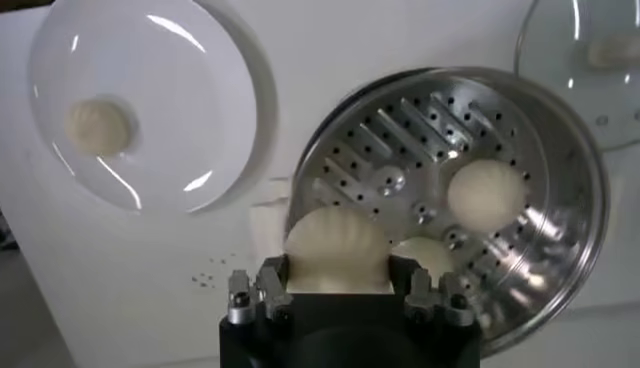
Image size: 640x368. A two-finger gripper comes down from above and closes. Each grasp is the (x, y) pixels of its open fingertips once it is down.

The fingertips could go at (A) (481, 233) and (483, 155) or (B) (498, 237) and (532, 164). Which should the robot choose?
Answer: A

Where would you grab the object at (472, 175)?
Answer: [[455, 227], [512, 159]]

